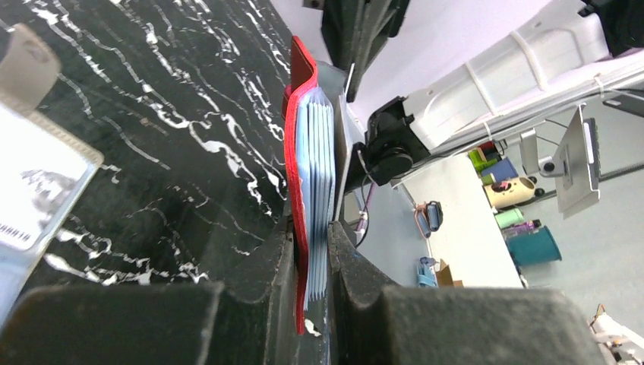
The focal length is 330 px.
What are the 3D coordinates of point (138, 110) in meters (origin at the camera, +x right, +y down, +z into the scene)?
(-0.131, -0.055, 0.240)

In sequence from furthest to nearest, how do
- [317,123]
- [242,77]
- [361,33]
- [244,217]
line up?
[242,77]
[244,217]
[361,33]
[317,123]

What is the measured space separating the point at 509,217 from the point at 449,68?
231.8cm

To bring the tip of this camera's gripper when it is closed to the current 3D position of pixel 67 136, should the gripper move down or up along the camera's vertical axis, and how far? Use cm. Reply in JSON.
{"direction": "up", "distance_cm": 4.5}

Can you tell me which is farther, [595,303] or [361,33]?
[595,303]

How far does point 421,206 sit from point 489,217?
1.896 meters

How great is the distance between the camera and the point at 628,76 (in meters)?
0.620

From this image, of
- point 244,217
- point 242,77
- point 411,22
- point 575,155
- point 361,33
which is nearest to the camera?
point 361,33

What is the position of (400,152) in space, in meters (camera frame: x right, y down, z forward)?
(0.104, -0.041, 0.405)

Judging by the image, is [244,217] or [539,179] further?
[539,179]

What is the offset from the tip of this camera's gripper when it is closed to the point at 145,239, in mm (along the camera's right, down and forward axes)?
(-107, 16, 59)

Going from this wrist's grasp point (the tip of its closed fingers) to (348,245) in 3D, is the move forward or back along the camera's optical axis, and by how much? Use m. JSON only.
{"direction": "back", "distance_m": 0.042}

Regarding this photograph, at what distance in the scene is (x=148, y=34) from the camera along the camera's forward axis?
0.277 meters

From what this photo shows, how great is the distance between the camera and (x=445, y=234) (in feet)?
8.500

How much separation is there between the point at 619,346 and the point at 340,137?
0.843m

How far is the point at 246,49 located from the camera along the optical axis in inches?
16.54

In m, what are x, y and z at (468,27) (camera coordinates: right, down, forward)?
(0.281, -0.290, 0.598)

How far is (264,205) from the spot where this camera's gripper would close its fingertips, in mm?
189

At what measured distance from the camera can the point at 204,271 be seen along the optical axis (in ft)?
0.784

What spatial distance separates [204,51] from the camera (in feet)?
1.111

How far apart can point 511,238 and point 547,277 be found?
33.4cm

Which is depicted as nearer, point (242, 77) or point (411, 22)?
point (242, 77)

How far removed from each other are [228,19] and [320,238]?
1.241 ft

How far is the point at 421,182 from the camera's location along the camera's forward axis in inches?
119.05

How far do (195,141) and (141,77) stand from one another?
6.3 cm

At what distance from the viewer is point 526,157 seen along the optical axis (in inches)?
31.31

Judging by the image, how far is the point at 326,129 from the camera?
12.9cm
